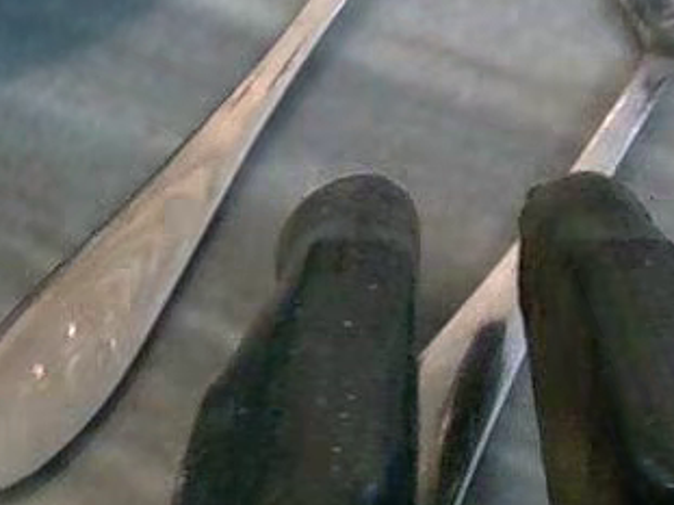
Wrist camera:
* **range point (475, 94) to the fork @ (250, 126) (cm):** 3.6
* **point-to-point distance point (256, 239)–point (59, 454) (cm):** 3.4
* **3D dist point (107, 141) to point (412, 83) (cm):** 4.6
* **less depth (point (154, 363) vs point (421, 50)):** point (154, 363)
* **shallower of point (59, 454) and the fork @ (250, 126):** point (59, 454)
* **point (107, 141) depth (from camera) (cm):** 11.9
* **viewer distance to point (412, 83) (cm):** 13.2
